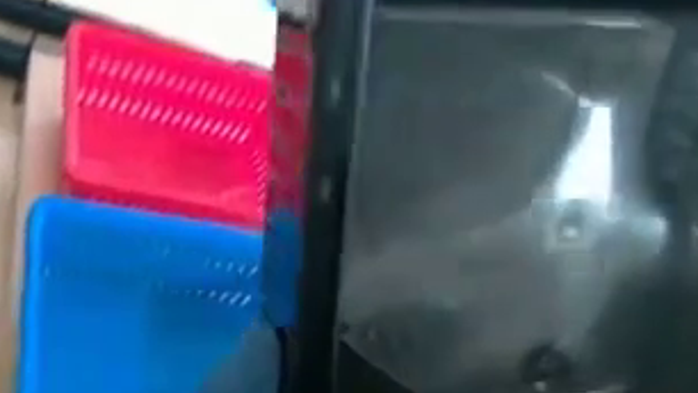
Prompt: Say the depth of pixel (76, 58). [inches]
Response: 17.0 in

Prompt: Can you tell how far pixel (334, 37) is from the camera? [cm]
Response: 7.7 cm

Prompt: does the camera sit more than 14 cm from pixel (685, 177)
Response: Yes

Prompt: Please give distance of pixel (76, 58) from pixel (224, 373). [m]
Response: 0.393 m

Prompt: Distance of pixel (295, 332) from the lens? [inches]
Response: 3.3 in

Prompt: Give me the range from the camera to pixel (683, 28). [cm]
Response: 19.5 cm

